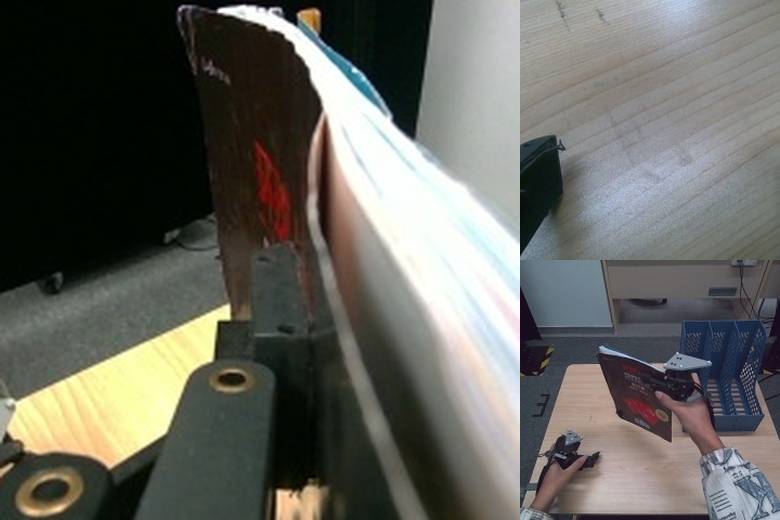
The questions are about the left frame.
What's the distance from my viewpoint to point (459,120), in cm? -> roughly 164.6 centimetres
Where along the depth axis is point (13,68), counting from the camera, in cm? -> roughly 121.3 centimetres
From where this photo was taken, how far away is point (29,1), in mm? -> roughly 1163 millimetres
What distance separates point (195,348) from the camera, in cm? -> roughly 54.4 centimetres
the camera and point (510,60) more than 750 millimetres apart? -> yes
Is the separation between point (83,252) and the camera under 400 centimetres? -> yes
